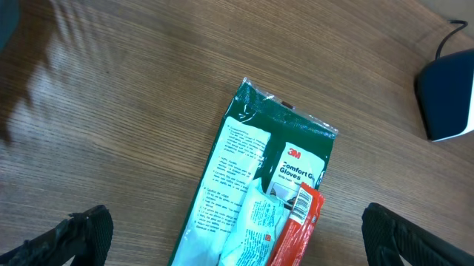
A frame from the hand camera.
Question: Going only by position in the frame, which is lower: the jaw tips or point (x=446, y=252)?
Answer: point (x=446, y=252)

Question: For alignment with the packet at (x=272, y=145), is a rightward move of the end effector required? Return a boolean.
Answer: true

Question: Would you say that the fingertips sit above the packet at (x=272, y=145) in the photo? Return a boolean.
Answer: false

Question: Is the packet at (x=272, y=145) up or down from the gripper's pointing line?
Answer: down

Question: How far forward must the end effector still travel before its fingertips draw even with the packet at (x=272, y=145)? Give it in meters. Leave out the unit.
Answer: 0.159

